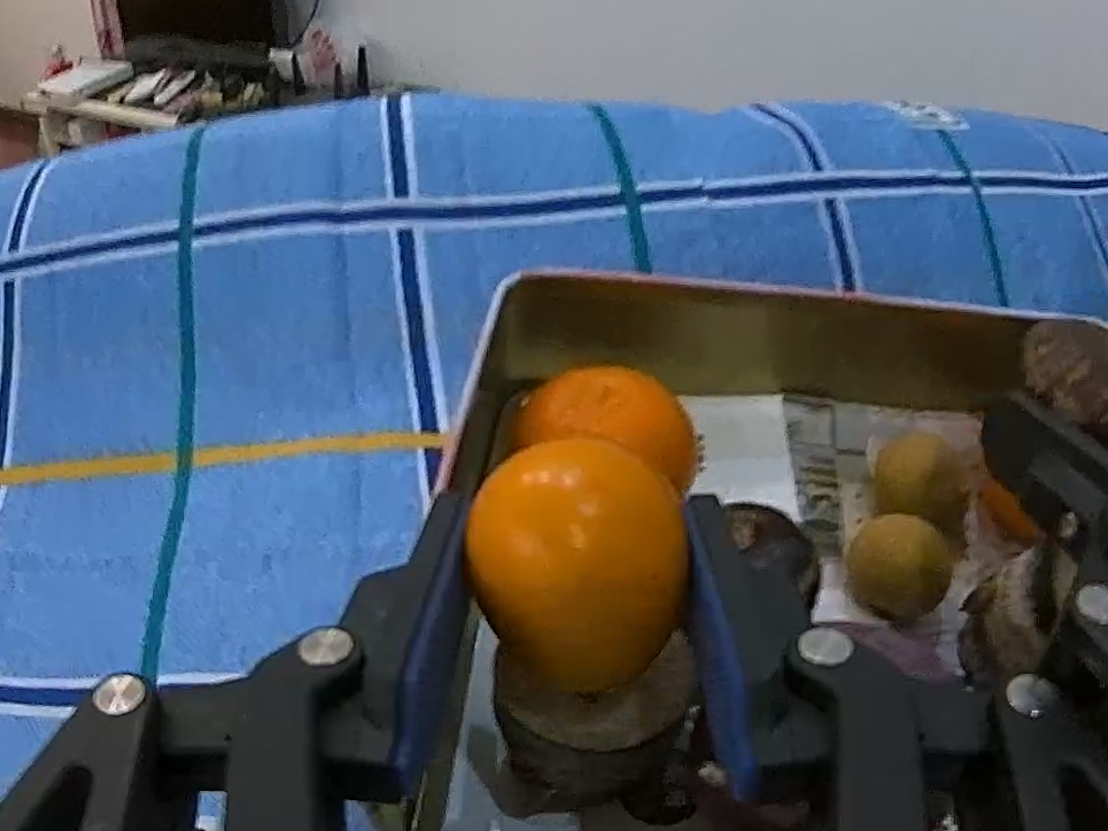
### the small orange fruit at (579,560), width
3.3 cm.

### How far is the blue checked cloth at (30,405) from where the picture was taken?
18.7 cm.

